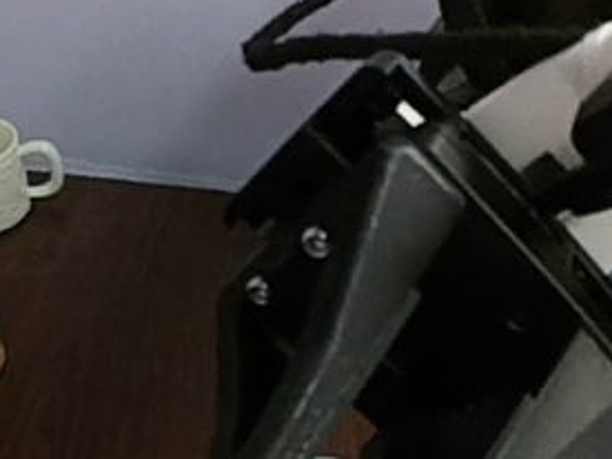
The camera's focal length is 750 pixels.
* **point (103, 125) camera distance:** 0.828m
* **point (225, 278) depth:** 0.699m
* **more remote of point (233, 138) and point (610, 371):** point (233, 138)
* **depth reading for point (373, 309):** 0.129m
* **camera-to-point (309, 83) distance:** 0.782m
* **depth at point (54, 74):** 0.790m
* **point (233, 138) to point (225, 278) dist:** 0.197m
